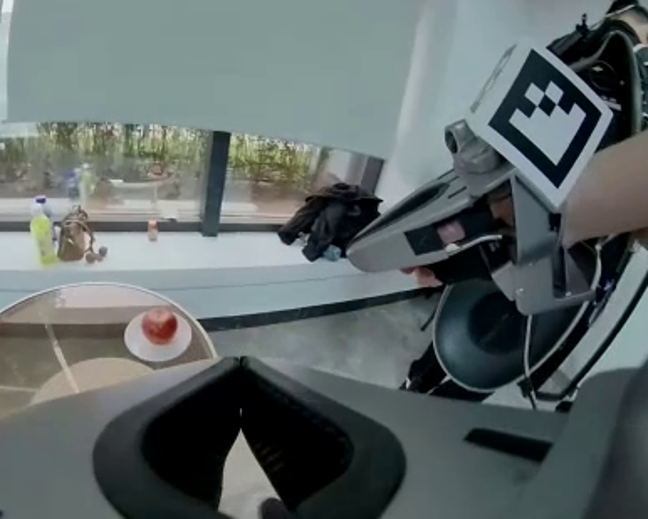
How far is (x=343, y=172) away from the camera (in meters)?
1.635

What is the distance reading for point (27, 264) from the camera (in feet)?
1.788

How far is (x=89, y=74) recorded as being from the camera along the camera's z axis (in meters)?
0.524

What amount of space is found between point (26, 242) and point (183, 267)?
0.775 m

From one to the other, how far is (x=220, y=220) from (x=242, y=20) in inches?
38.19

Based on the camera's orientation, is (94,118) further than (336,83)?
No

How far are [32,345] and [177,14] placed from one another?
1.288 metres

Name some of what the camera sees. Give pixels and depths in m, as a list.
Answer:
- apple (160,323): 0.482 m

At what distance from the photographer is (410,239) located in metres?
0.170

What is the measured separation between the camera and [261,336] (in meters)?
1.326

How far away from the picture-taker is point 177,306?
638 millimetres

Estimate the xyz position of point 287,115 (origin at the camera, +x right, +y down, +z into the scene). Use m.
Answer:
(-0.138, -0.672, 1.072)

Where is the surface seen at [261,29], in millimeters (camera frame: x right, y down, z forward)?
(-195, -968, 806)

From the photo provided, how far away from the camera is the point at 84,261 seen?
2.318ft

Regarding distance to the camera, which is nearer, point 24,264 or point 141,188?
point 24,264

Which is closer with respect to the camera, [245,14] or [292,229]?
[245,14]

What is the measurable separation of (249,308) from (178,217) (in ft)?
1.996

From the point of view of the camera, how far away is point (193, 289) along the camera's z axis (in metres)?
1.009
